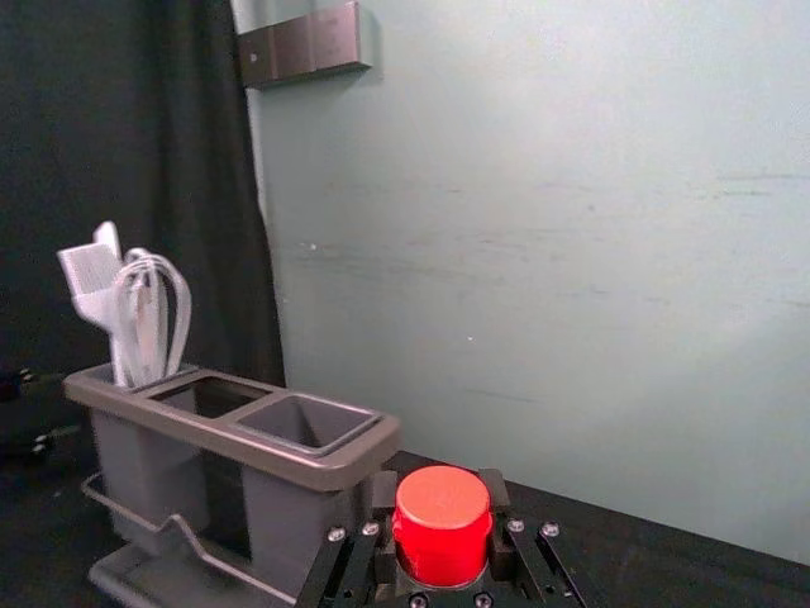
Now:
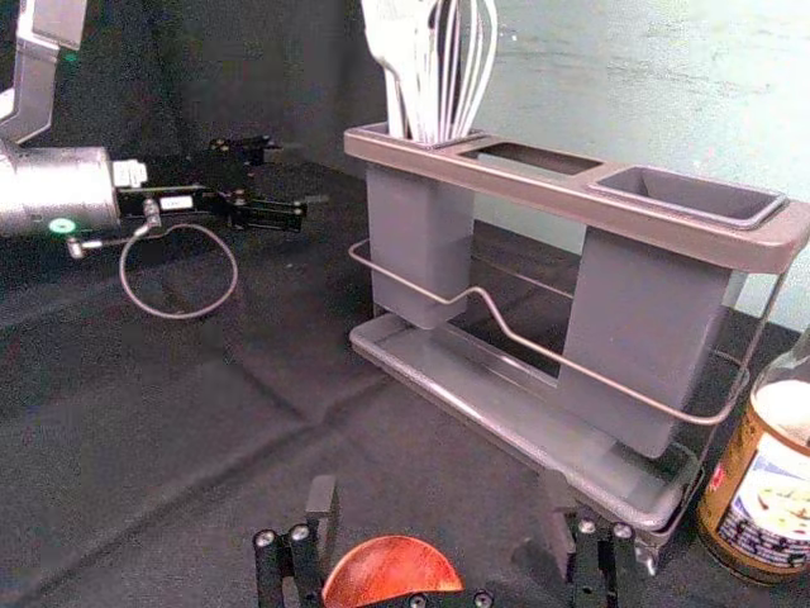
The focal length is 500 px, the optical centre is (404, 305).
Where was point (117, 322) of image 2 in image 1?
out of view
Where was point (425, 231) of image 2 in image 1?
[140, 461]
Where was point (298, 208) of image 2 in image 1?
[39, 444]
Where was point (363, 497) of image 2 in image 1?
out of view
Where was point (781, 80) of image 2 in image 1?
[507, 274]
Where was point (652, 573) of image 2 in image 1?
out of view
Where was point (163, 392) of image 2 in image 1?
out of view
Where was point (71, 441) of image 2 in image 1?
out of view
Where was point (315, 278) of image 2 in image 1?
[80, 504]
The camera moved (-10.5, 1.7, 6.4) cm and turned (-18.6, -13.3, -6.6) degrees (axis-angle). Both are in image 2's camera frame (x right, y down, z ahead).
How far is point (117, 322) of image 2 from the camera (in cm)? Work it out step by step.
In image 1: out of view, so can't triangulate
Depth by eye ~ 41.2 cm
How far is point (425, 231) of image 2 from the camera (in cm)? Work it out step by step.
In image 1: (140, 461)
Lens distortion: small
With the camera's turn undone = (140, 461) rotated by (18.6, 13.3, 6.6) degrees = (276, 267)
Parallax in x = 276 - 425 = -149 px
Pixels from centre = 276 - 404 = -128 px
Depth = (focal length * move right - pixels from centre * move ahead) / parallax = (500 * (-10.5) - (-128) * 6.4) / (-149) = (-5250 - (-819.2)) / (-149) = -4430.8 / (-149) = 29.7 cm
